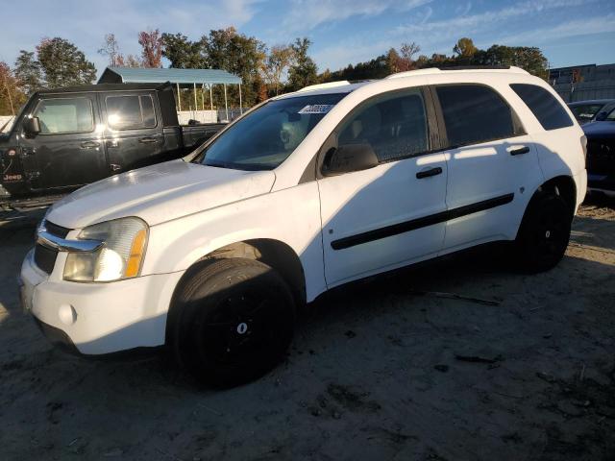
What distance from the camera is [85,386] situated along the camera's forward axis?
2.86 meters

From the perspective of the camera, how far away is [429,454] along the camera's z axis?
6.97 ft

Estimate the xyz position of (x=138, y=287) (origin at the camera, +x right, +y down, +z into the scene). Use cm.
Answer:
(-84, 29, 232)

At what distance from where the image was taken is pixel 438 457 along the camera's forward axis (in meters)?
2.10

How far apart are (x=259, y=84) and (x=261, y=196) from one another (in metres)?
42.3

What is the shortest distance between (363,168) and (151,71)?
2037 centimetres

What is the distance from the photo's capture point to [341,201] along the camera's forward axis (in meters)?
2.92

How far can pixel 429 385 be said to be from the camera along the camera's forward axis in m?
2.66

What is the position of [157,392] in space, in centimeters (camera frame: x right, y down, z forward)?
(-89, 96, 275)

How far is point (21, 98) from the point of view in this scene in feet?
123

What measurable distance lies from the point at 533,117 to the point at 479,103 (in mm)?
591

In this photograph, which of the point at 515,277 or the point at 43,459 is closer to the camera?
the point at 43,459

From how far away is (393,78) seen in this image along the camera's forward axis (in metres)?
3.36

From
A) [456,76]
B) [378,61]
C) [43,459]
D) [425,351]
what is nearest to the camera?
[43,459]

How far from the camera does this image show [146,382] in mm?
2861

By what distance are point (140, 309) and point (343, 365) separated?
4.25 ft

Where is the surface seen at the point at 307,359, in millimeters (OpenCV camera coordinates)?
(3, 838, 3006)

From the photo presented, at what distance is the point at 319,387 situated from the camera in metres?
2.69

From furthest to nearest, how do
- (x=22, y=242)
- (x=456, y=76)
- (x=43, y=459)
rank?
(x=22, y=242) → (x=456, y=76) → (x=43, y=459)

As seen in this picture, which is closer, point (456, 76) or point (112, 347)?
point (112, 347)

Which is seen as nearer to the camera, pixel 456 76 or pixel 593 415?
pixel 593 415

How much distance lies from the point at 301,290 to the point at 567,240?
2820mm

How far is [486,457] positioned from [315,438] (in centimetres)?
79
